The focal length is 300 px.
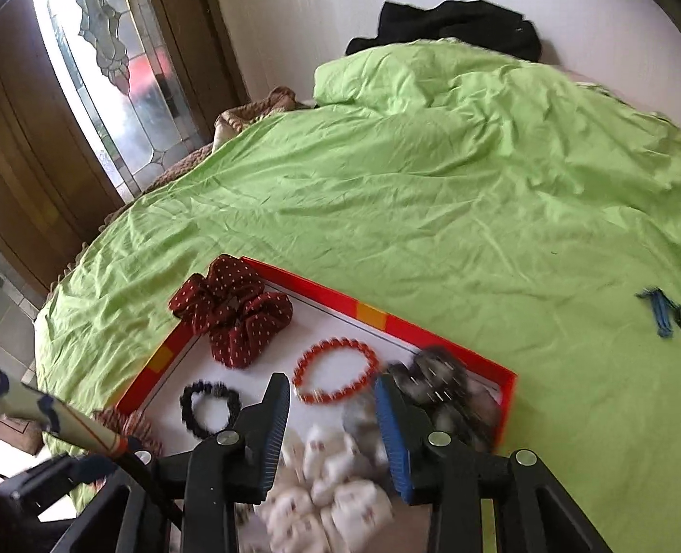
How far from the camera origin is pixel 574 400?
171 mm

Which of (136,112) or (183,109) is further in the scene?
(183,109)

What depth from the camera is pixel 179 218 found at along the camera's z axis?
1.234 ft

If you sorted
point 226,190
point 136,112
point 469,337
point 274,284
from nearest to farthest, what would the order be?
point 469,337
point 274,284
point 226,190
point 136,112

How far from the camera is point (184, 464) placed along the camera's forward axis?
6.2 cm

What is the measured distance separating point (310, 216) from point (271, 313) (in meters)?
0.15

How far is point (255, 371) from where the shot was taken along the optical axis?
0.730ft

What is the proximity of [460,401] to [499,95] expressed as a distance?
0.42 metres

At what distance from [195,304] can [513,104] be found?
47.0 centimetres

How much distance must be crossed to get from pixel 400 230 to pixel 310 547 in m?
0.30

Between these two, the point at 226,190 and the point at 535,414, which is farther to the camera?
the point at 226,190

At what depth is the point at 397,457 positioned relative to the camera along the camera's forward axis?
0.07 metres

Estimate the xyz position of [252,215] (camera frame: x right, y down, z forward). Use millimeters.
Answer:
(-106, -76, 345)

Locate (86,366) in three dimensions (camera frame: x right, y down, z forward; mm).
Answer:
(-289, 94, 232)

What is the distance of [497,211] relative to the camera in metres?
0.33

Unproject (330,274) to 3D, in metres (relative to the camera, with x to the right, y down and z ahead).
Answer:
(-0.009, -0.002, 0.288)

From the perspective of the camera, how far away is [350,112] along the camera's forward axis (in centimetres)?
48.2

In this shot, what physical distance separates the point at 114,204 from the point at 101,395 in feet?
2.57

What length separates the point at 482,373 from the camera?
0.19 metres

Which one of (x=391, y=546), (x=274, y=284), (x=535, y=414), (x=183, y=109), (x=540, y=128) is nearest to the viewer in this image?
(x=391, y=546)

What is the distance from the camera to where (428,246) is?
0.976ft

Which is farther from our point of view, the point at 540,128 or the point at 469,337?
the point at 540,128

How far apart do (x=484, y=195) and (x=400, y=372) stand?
0.946ft
